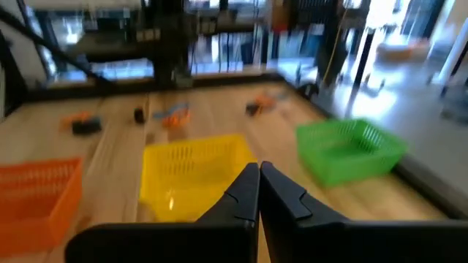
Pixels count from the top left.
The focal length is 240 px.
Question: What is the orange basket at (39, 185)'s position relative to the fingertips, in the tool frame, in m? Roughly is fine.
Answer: left 0.29 m; down 0.13 m; forward 0.19 m

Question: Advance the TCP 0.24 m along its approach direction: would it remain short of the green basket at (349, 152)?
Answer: yes

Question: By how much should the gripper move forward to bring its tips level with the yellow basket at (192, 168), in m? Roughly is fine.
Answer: approx. 0.25 m

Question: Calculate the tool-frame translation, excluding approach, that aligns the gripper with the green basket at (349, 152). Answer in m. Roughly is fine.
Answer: right 0.20 m; down 0.14 m

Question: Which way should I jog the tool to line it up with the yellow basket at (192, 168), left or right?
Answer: left

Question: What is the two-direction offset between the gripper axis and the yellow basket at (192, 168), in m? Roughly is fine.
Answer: left 0.09 m; down 0.14 m

